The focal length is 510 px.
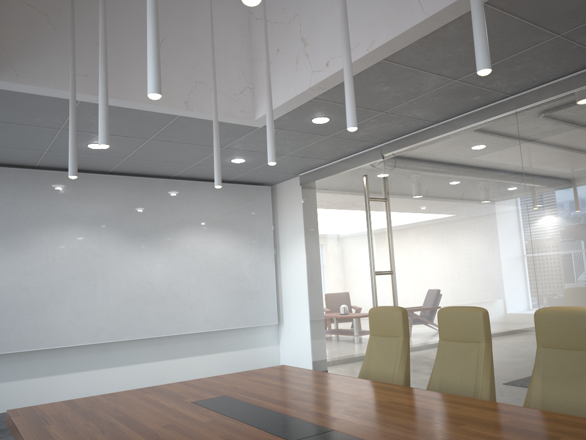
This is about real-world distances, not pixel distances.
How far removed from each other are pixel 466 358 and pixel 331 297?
424 cm

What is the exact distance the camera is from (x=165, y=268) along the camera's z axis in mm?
7950

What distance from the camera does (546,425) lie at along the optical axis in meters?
2.47

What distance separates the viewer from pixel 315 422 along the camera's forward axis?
9.04 ft

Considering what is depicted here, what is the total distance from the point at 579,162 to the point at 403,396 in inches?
122

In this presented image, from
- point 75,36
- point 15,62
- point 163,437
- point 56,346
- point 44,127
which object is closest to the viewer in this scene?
point 163,437

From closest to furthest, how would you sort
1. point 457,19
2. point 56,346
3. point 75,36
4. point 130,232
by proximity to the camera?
point 457,19 → point 75,36 → point 56,346 → point 130,232

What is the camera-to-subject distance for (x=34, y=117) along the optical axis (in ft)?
17.1

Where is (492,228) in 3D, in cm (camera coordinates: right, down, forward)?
(221, 9, 562)

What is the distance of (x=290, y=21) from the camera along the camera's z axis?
5.14m

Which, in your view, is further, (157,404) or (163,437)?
(157,404)

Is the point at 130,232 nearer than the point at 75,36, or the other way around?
the point at 75,36

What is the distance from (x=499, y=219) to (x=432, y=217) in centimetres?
92

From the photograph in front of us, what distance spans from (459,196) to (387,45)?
2.54 meters

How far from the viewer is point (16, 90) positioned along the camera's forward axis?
4.51 meters

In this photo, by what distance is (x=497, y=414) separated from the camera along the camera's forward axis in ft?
8.88

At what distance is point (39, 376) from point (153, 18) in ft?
19.8

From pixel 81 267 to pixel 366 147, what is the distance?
4.41m

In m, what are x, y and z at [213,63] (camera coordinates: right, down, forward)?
(-0.81, -1.57, 5.12)

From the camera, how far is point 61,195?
724cm

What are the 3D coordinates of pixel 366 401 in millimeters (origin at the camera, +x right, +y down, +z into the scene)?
(459, 1132, 3171)

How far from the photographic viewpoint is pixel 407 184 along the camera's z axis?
263 inches
